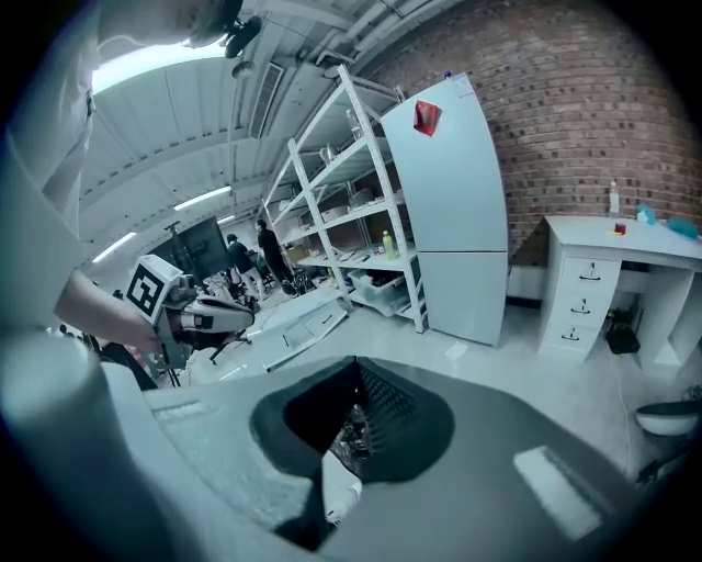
Input: What depth does the camera see the spot at pixel 338,341 at? (Unit: centimetres)
Output: 154 cm
Input: Between the spot at pixel 336,288 and the spot at pixel 221,191, which is at greater depth?
Output: the spot at pixel 221,191
Input: So how far away from us is the spot at pixel 423,226 in this picture? (Unit: centimetres)
Output: 91 cm
